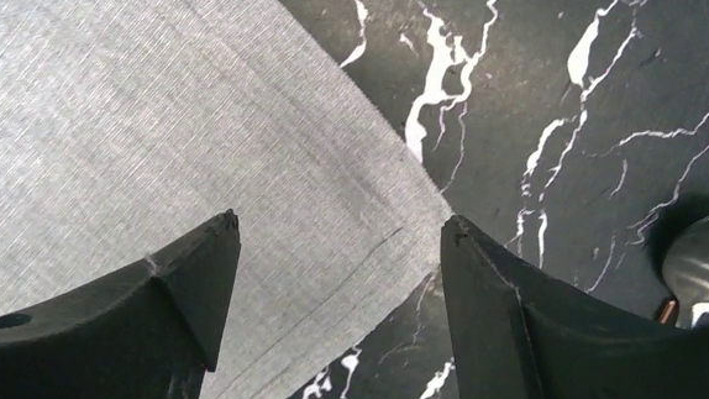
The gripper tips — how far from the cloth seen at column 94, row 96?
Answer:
12.9 cm
